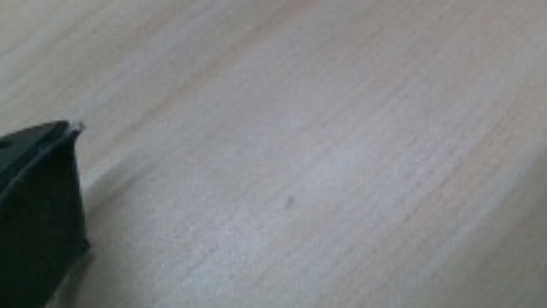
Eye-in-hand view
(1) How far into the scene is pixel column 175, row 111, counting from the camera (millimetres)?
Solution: about 110 millimetres
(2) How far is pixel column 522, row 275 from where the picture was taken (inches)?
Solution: about 3.8 inches
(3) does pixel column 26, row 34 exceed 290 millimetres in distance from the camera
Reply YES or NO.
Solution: NO
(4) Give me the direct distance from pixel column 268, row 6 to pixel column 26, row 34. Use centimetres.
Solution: about 5.1 centimetres
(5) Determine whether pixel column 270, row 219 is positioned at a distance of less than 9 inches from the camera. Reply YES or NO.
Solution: YES
